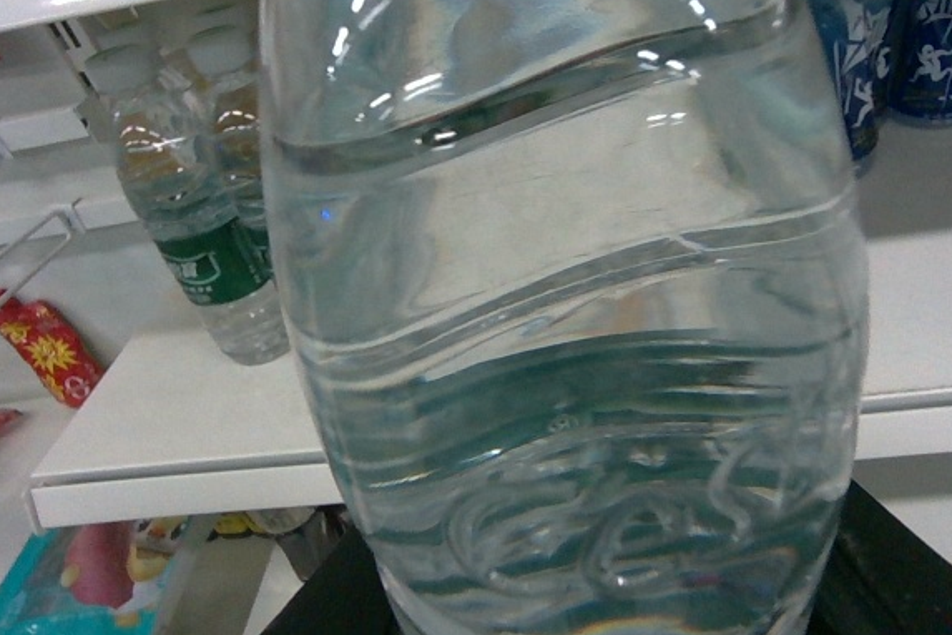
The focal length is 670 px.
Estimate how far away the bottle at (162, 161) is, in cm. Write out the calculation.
True span ≈ 22.2 cm
Edge pixels: (111, 50), (257, 363)
Span in pixels = sqrt((257 - 111)^2 + (363 - 50)^2) = 345 px
Depth = focal length * true span / span in pixels = 670 * 22.2 / 345 = 43.1 cm
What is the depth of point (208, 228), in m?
0.410
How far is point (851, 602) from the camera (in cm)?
6.7
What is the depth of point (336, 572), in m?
0.068
